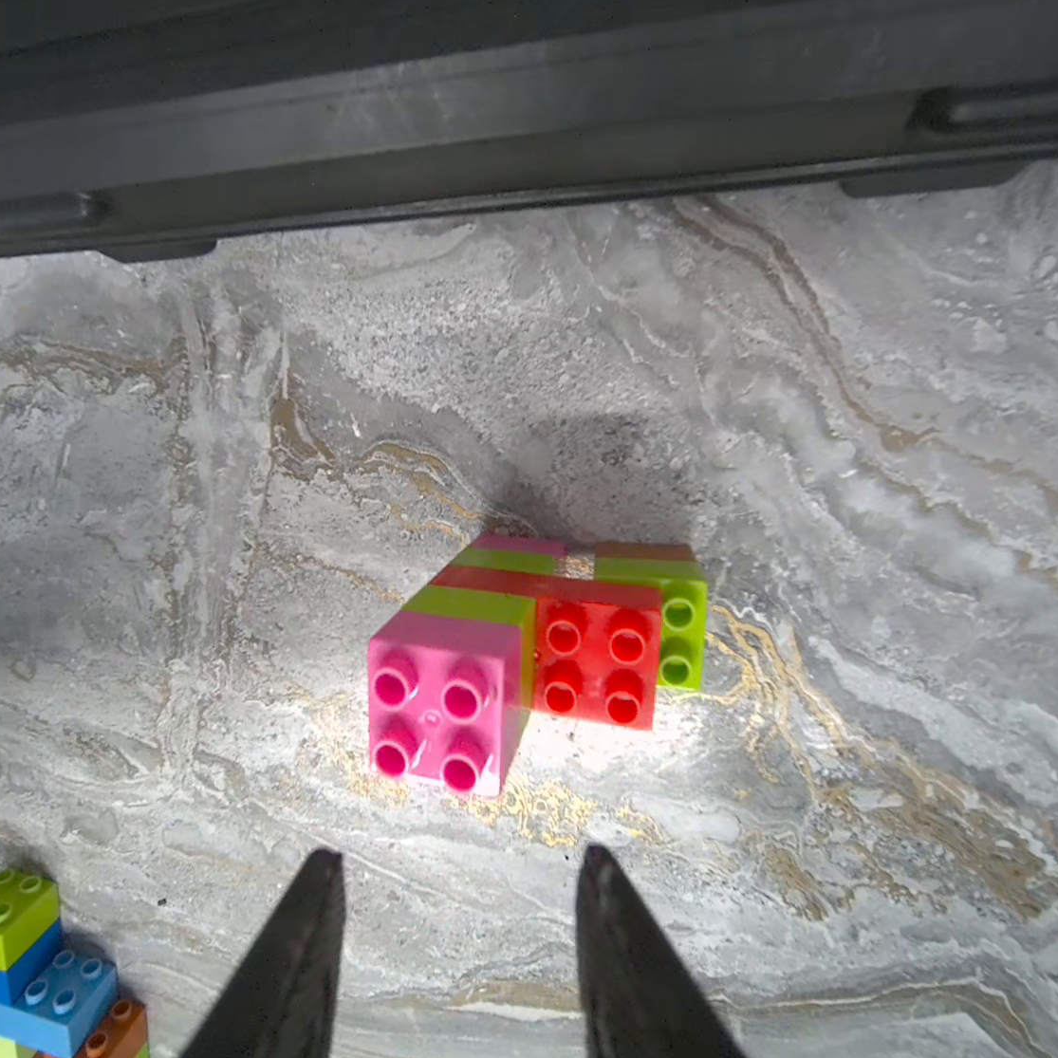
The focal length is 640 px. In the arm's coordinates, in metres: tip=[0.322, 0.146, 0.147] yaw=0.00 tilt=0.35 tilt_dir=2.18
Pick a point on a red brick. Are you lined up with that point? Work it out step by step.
Red brick: at (594, 658)
Where the gripper would land: (508, 741)
Error right in the image ≈ 0.017 m
Error up in the image ≈ 0.005 m
Image right, in the arm's axes = (cos(yaw), sin(yaw)) = (cos(0.00), sin(0.00)) = (1.000, 0.000)
Image up, in the arm's axes = (-sin(yaw), cos(yaw)) = (0.000, 1.000)
Move = error right * image right + error up * image up = 0.017 * (1.000, 0.000) + 0.005 * (0.000, 1.000) = (0.017, 0.005) m
Target = tip + move = (0.322, 0.146) + (0.017, 0.005) = (0.339, 0.151) m
Length of the move = sqrt(0.017^2 + 0.005^2) = 0.018 m
Lined up (within 0.02 m)? 0.018 < 0.02, so yes
